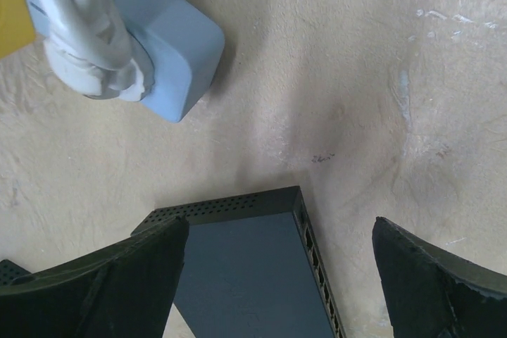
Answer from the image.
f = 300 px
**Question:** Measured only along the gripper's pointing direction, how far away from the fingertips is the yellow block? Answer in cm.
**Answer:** 4.3 centimetres.

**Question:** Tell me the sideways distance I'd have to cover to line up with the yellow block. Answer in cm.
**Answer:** Left: 10.5 centimetres.

